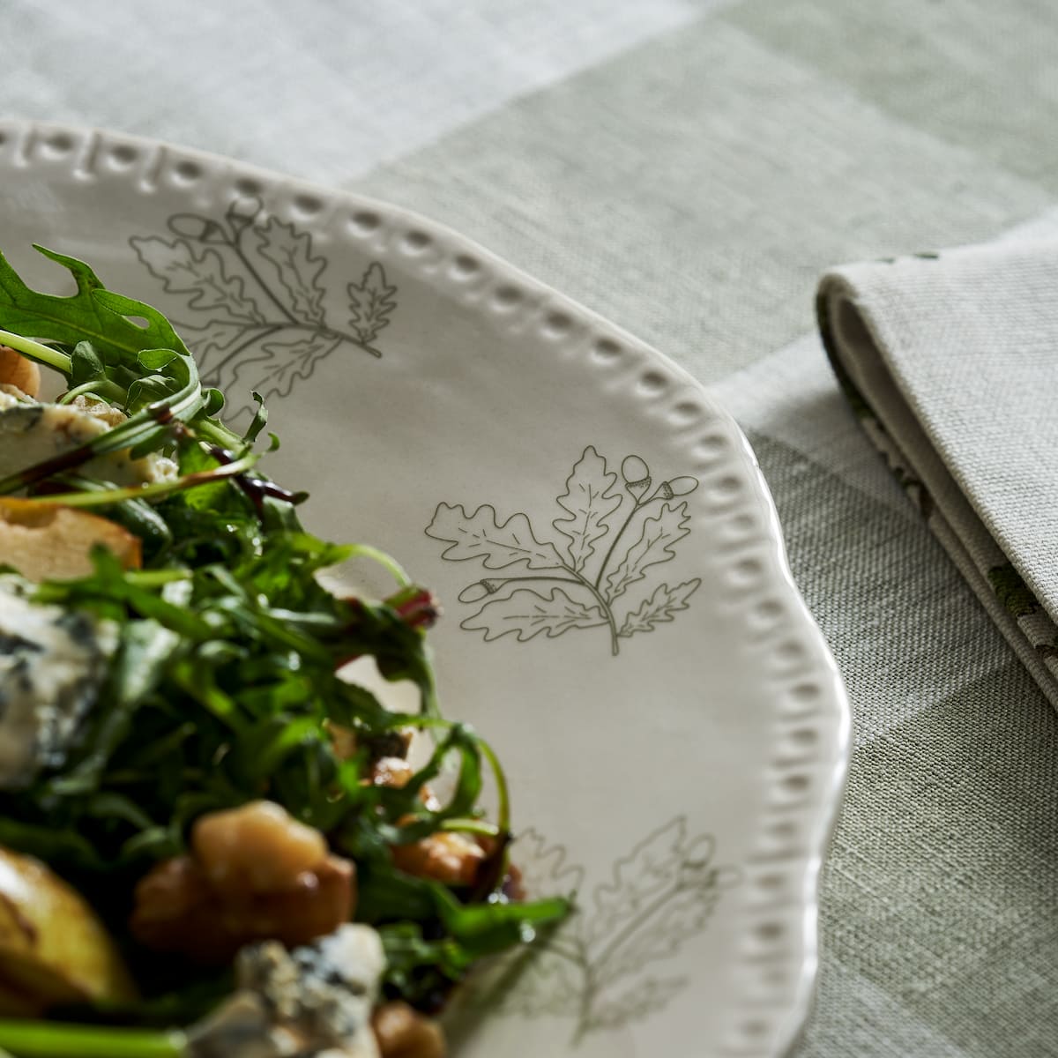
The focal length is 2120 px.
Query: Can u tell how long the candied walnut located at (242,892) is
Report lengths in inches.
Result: About 1.1 inches.
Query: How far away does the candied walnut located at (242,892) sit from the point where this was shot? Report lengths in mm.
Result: Depth: 264 millimeters.
